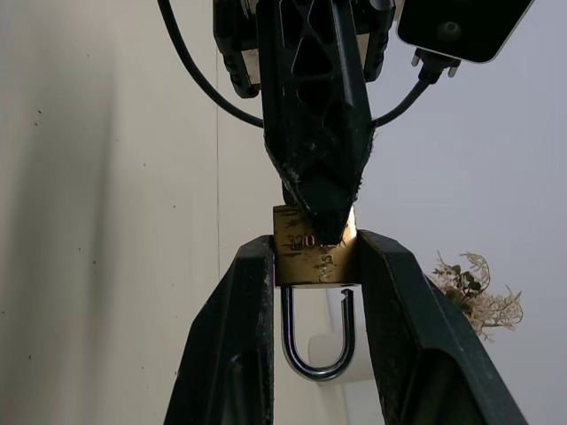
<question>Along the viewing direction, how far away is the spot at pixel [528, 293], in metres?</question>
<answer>The camera is 0.60 metres from the spot at pixel [528, 293].</answer>
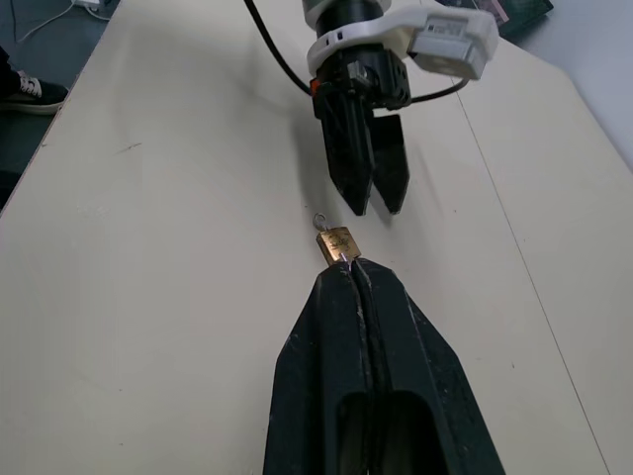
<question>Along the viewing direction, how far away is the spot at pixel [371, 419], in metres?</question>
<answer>The camera is 0.06 metres from the spot at pixel [371, 419].</answer>
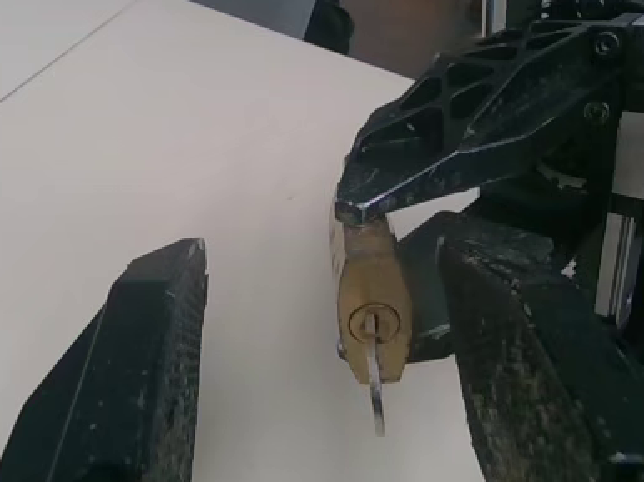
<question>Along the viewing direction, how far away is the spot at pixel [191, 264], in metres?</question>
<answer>The camera is 0.10 metres from the spot at pixel [191, 264].</answer>
